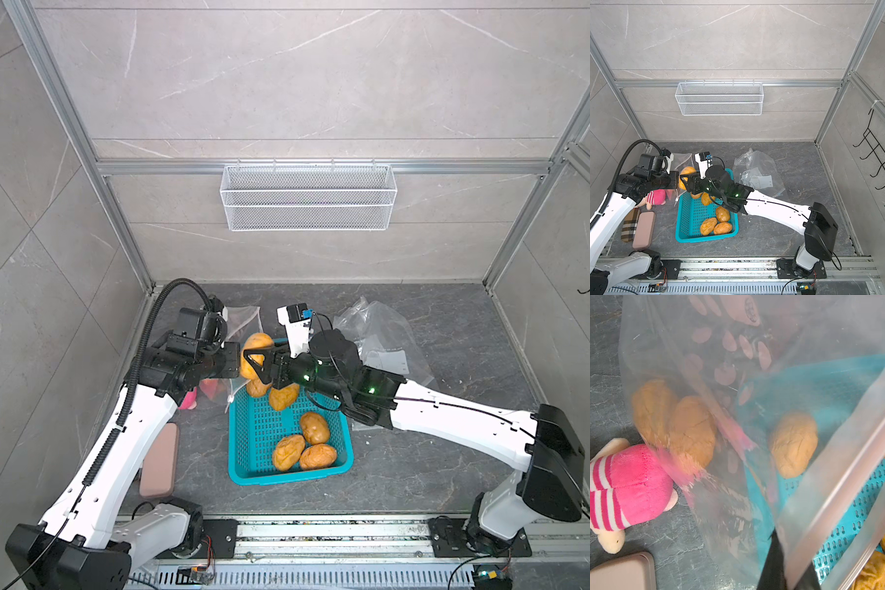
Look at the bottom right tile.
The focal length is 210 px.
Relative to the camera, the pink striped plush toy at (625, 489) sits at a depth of 286 mm.
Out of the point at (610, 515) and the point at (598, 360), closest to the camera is the point at (610, 515).
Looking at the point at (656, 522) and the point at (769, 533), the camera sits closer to the point at (769, 533).
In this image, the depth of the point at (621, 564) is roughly 315 mm.
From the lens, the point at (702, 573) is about 328 mm away.
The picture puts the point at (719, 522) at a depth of 320 mm.
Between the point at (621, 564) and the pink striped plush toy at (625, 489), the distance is 93 mm.
